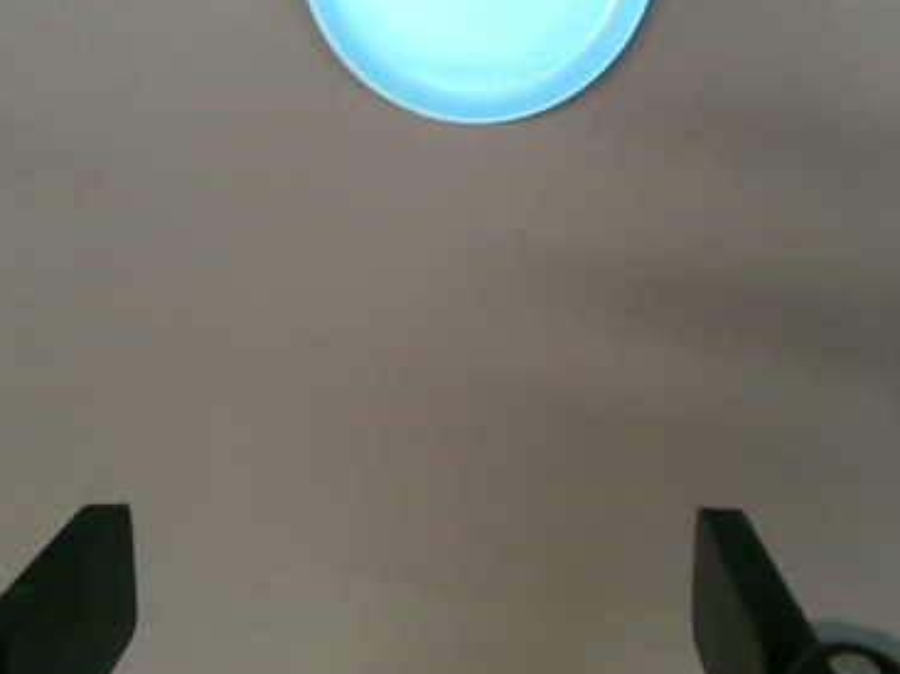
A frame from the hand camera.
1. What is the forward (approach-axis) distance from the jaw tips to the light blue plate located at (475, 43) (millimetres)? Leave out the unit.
360
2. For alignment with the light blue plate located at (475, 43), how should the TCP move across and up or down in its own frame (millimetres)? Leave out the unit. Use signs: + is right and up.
(10, 115)
